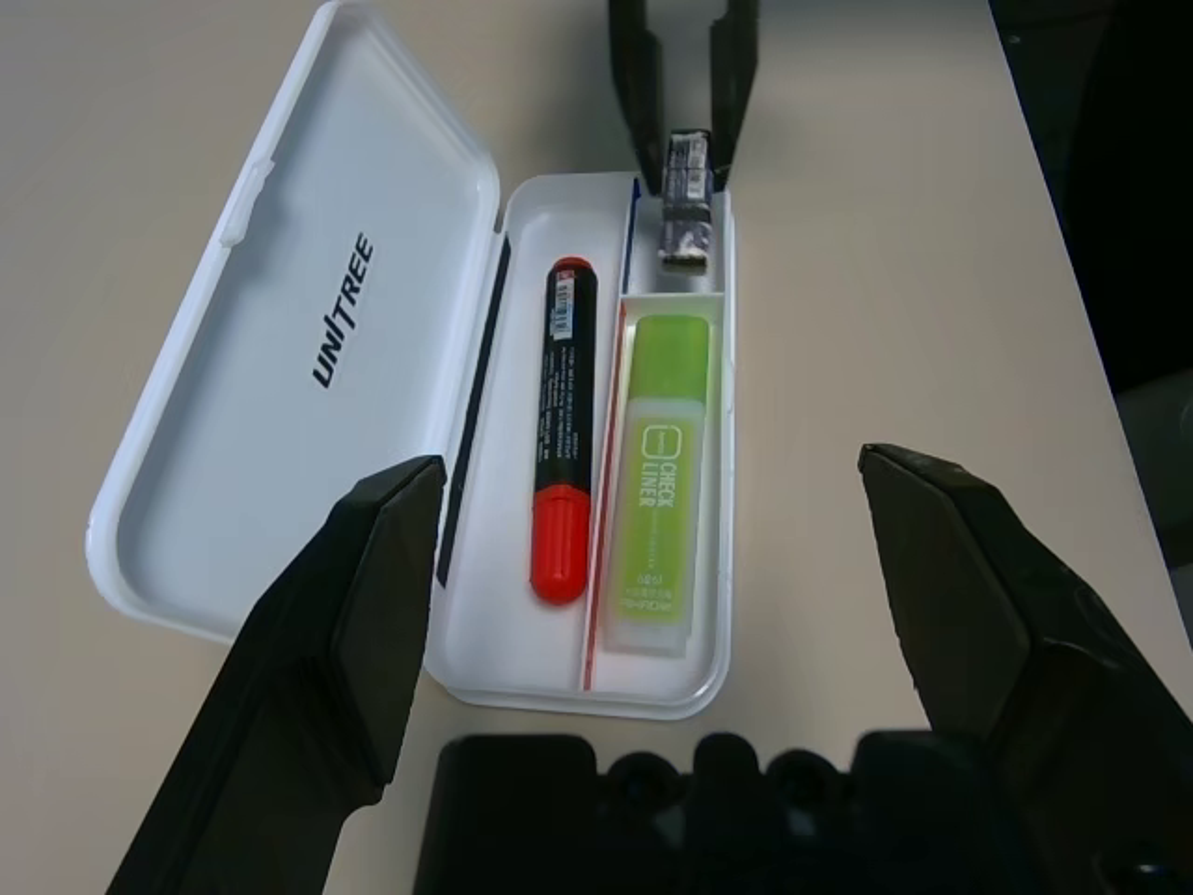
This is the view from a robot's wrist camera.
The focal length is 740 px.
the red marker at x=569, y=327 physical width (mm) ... 16
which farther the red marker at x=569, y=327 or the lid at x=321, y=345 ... red marker
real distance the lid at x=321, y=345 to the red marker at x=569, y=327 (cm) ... 8
